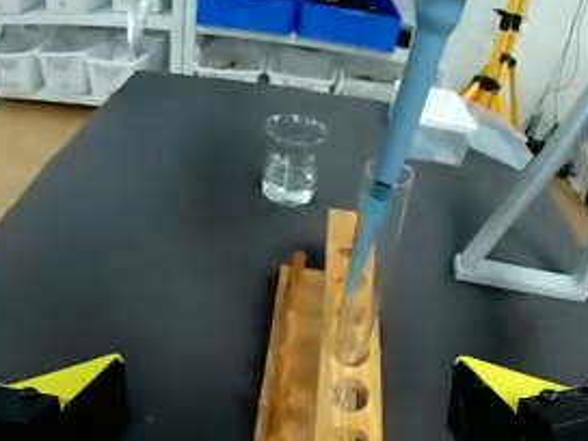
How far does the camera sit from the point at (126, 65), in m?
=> 1.89m.
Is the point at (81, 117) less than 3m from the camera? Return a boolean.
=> True
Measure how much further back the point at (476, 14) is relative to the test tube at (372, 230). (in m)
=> 1.92m.
